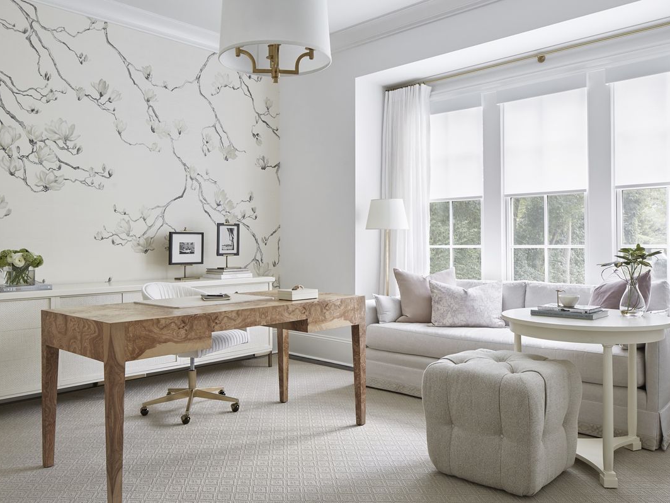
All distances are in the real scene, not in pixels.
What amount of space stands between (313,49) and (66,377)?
2677 millimetres

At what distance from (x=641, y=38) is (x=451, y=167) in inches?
67.5

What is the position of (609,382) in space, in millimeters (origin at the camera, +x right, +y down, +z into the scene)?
(1258, 599, 2442)

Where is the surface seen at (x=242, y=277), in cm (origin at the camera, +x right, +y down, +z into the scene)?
(-80, 22, 463)

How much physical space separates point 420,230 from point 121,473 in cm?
334

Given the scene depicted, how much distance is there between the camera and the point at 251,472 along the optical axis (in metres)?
2.54

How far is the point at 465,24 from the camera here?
4102 mm

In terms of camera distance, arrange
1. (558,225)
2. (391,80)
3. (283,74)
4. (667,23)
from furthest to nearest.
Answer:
(391,80) → (558,225) → (667,23) → (283,74)

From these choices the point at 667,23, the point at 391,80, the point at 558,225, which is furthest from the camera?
the point at 391,80

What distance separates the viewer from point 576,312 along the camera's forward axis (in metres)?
2.56

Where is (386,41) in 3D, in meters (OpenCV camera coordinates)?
(0.45, -1.80, 4.62)

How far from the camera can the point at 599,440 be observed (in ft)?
9.04

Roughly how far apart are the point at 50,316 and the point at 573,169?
3637mm

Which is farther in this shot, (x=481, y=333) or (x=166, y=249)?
(x=166, y=249)

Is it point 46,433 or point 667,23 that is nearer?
point 46,433

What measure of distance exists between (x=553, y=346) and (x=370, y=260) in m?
2.10

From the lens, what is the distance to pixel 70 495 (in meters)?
2.31

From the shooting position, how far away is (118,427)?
2.12 m

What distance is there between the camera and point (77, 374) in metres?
3.59

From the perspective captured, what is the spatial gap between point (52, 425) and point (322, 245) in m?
2.91

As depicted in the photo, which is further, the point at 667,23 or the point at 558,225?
the point at 558,225

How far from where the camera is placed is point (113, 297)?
376cm

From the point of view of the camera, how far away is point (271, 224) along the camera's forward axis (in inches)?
214
